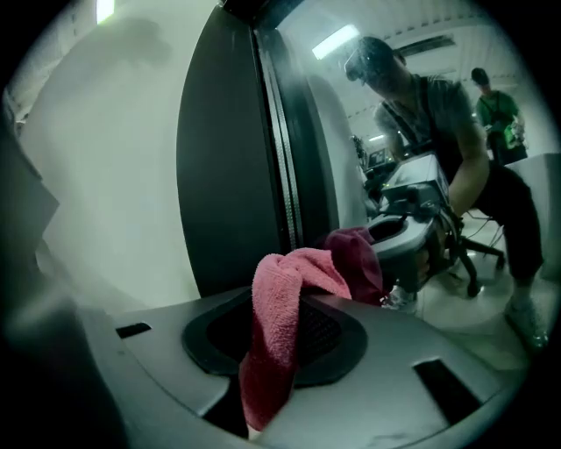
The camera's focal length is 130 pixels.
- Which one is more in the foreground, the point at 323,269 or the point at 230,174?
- the point at 323,269
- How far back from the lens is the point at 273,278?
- 8.2 cm
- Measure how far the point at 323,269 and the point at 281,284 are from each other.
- 3.6 cm
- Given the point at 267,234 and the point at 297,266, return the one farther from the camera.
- the point at 267,234
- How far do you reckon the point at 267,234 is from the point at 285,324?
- 8.1 cm
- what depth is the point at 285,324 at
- 7.3 cm
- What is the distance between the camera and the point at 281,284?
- 7.9 cm
